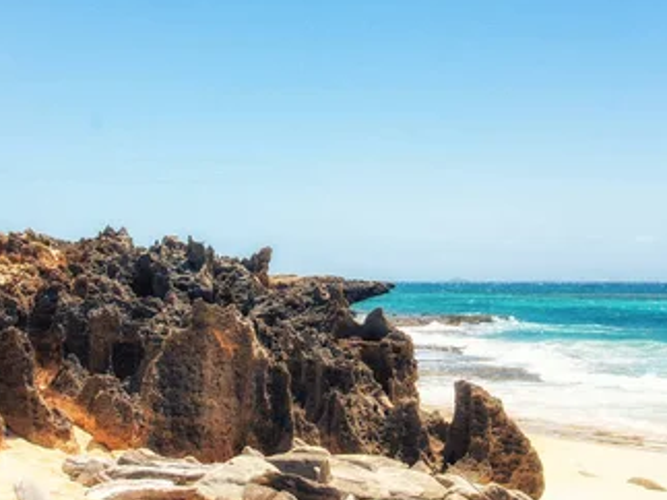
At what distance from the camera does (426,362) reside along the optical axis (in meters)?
29.3

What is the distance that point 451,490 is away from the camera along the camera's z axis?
8272 millimetres

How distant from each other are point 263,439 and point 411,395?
2.82 metres

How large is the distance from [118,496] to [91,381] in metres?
2.96

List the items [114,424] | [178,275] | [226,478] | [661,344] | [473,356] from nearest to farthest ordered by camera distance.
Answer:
[226,478]
[114,424]
[178,275]
[473,356]
[661,344]

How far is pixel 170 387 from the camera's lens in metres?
9.92

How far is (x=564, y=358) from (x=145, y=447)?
2430 cm

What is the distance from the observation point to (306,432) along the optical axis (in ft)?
34.7

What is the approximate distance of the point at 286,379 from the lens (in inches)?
413

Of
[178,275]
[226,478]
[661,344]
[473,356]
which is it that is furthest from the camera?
[661,344]

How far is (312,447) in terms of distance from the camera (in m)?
9.69

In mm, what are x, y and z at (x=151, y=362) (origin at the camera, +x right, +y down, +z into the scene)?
(-2081, 1281, 10097)

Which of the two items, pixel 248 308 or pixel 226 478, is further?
pixel 248 308

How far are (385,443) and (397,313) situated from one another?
55.7m

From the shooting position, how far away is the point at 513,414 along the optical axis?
18.8m

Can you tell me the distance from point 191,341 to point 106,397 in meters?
1.10

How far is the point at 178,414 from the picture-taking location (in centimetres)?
986

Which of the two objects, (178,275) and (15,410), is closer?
(15,410)

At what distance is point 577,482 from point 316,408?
4016 millimetres

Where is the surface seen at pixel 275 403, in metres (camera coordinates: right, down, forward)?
(-0.68, 1.80, 10.45)

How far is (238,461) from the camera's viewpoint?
8.28m

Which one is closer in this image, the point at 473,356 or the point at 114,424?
the point at 114,424

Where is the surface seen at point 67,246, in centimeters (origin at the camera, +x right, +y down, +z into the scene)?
(-546, -7, 1791)
